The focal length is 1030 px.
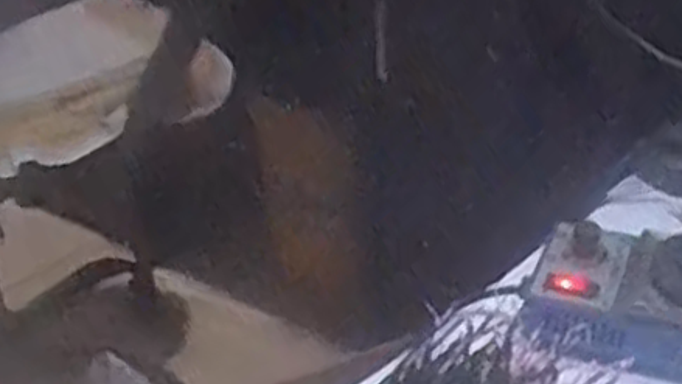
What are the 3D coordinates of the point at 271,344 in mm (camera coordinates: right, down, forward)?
(-102, 223, 1507)

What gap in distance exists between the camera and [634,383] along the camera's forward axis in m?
0.538

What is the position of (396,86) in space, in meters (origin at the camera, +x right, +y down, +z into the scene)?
(0.071, -0.133, 1.304)

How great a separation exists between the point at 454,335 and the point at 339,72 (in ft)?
2.587

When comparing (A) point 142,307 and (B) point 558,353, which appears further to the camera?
(A) point 142,307

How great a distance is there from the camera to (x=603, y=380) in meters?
0.543

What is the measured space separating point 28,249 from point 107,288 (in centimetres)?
15.5

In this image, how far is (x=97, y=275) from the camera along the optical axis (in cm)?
146.0

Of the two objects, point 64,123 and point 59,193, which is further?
point 59,193

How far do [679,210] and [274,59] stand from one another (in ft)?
2.212

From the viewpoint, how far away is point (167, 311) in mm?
1486

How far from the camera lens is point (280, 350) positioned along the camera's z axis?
1.508m

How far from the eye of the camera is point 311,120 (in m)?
1.366

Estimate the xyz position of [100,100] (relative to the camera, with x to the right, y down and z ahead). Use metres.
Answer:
(-0.222, -0.085, 0.963)

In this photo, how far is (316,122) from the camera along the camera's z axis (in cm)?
136.6

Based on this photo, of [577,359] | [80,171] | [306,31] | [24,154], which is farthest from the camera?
[80,171]

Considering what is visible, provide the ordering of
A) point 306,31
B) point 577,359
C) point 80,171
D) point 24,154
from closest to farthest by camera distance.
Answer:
point 577,359, point 24,154, point 306,31, point 80,171

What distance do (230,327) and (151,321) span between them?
0.372 feet

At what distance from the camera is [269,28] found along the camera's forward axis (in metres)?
1.240

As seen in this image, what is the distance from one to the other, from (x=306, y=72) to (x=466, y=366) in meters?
0.799

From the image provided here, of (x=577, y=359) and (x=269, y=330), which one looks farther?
(x=269, y=330)

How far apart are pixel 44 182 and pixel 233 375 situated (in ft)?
1.239

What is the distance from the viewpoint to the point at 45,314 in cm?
143.9
